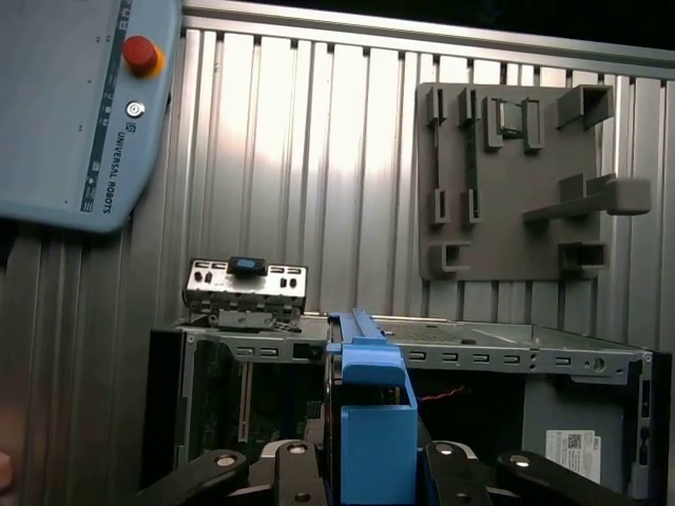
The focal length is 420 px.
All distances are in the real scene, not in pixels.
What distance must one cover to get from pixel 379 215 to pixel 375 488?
365 mm

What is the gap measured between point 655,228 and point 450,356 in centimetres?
37.4

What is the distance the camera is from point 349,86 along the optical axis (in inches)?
17.97

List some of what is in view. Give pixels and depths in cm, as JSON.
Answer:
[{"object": "small white sticker", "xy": [571, 449], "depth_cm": 30.1}, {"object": "grey control pendant", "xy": [63, 137], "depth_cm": 39.8}, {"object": "computer case", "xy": [591, 364], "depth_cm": 28.9}]

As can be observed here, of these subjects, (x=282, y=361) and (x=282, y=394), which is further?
(x=282, y=394)

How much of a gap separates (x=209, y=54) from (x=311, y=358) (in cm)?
35.4

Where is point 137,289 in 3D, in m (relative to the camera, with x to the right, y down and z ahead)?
(-0.207, 0.032, 0.430)

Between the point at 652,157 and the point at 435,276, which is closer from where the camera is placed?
the point at 435,276

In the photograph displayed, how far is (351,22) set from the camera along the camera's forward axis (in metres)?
0.458

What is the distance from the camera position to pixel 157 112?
402mm

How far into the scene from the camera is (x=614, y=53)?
1.594ft

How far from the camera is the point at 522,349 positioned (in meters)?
0.284

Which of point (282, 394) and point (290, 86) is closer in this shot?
point (282, 394)

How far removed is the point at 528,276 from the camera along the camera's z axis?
0.461 metres

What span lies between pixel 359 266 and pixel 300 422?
6.76 inches

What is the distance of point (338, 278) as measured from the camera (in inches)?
17.66

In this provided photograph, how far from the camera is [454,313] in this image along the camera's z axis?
0.458 metres

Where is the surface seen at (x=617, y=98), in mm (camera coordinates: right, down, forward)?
(329, -189, 485)
